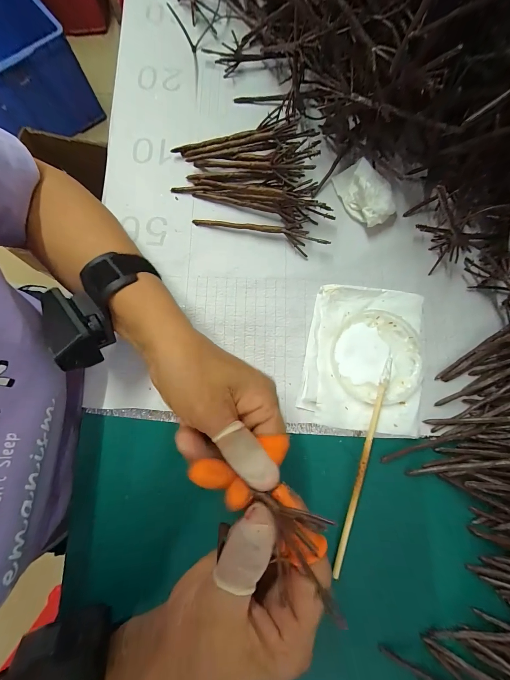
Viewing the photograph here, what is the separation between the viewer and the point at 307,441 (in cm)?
25.5

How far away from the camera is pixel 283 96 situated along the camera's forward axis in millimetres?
303

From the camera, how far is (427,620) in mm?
232

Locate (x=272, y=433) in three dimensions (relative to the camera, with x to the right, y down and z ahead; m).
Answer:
(0.011, 0.060, 0.174)

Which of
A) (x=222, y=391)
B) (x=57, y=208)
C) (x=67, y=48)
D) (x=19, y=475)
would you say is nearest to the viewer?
(x=222, y=391)

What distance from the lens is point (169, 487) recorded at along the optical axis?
10.40 inches

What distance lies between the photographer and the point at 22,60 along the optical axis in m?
0.959

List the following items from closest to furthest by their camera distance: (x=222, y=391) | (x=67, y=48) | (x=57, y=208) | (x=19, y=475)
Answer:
1. (x=222, y=391)
2. (x=19, y=475)
3. (x=57, y=208)
4. (x=67, y=48)

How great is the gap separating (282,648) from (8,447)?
0.201m

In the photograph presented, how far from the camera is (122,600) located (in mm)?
211

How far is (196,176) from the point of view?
293 mm

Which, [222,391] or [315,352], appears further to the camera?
[315,352]

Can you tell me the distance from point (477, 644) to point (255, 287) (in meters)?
0.349

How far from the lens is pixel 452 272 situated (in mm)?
285

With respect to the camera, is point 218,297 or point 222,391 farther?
point 218,297

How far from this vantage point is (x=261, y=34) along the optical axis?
12.78 inches

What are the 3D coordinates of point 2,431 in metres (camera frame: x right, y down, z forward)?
(-0.167, 0.060, 0.180)

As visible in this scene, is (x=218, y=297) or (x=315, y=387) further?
(x=218, y=297)

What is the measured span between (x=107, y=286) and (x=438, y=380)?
0.302 meters

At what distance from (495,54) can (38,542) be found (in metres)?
0.493

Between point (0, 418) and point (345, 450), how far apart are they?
267mm

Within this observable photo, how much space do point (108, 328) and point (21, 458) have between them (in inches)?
4.19

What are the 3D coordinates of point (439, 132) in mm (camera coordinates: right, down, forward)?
(152, -170, 224)
